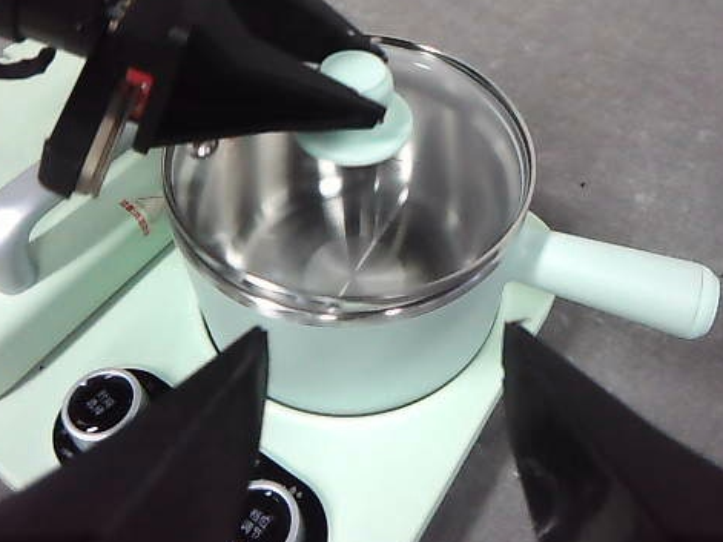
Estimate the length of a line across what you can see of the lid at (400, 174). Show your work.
True size ≈ 15.2 cm
Opposite edges: (210, 275), (516, 114)
Size in pixels = √((516 − 210)² + (275 − 114)²) = 346 px
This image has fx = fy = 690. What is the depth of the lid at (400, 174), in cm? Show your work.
Distance from the camera = focal length × true size ÷ size in pixels = 690 × 15.2 ÷ 346 = 30.3 cm
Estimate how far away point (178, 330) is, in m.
0.34
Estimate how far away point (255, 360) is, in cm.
10.8
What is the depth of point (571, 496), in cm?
8.9
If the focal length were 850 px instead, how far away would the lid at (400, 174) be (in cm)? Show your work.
Distance from the camera = focal length × true size ÷ size in pixels = 850 × 15.2 ÷ 346 = 37.3 cm
